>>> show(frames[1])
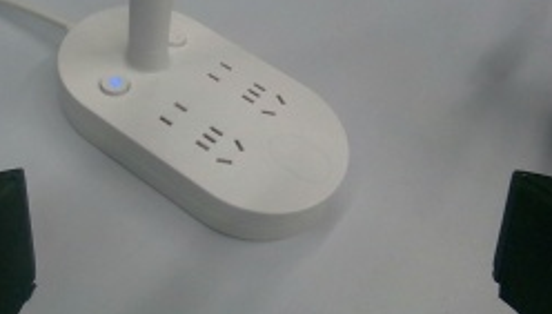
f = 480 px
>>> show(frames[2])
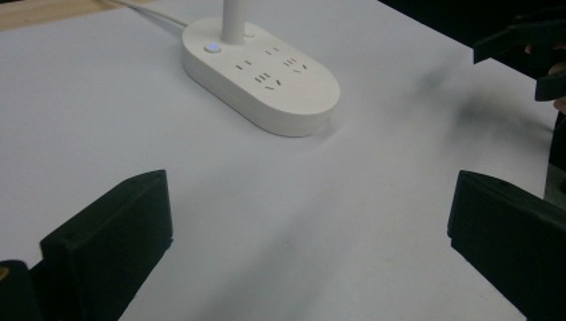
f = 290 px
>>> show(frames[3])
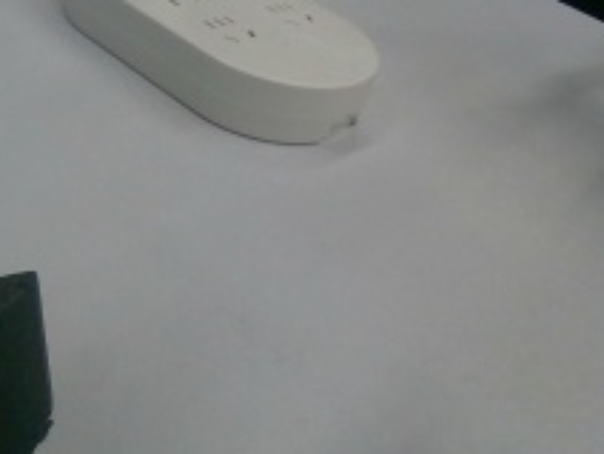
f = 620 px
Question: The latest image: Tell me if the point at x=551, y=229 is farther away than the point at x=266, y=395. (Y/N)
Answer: Y

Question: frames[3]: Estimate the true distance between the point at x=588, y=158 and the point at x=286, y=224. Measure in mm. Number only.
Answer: 205

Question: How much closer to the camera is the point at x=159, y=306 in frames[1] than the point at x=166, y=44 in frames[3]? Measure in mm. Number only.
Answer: 48

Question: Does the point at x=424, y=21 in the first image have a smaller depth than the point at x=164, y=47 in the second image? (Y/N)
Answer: N

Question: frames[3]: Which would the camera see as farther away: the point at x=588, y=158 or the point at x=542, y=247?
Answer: point at x=588, y=158

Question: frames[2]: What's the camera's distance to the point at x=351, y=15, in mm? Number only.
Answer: 478

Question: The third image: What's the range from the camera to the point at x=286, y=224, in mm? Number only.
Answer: 242

